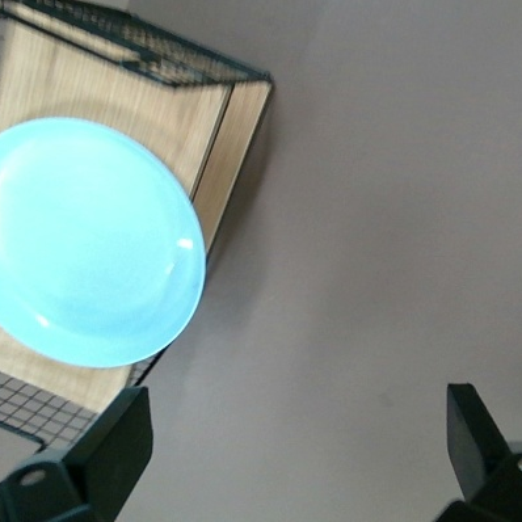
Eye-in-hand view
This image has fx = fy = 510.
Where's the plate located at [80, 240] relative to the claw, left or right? Left.
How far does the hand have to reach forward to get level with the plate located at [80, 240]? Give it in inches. 8.0 inches.
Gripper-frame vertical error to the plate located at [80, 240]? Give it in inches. 0.5 inches up.
